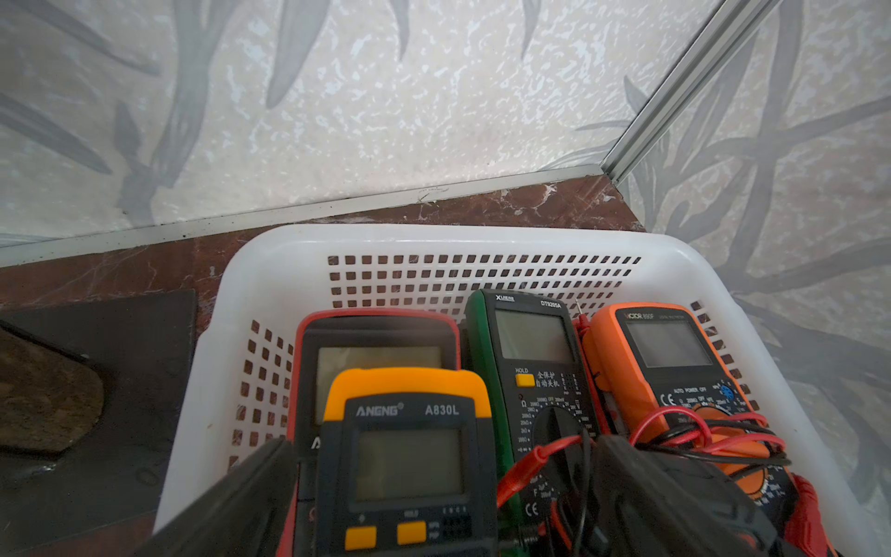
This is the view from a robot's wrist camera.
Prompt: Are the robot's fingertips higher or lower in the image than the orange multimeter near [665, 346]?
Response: Lower

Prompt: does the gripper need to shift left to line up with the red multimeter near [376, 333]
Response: Yes

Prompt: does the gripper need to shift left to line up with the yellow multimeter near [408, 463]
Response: Yes

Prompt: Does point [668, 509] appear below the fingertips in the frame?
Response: Yes

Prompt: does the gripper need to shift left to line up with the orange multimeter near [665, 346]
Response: No

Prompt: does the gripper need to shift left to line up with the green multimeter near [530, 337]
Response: No

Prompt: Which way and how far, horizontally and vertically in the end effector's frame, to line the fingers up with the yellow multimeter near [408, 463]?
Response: 1.4 cm to the left, then 2.6 cm down

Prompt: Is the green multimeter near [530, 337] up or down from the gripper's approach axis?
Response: Down

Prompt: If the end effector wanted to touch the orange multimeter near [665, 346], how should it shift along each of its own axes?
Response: 15.2 cm to the right, then 4.8 cm down, then 10.8 cm forward

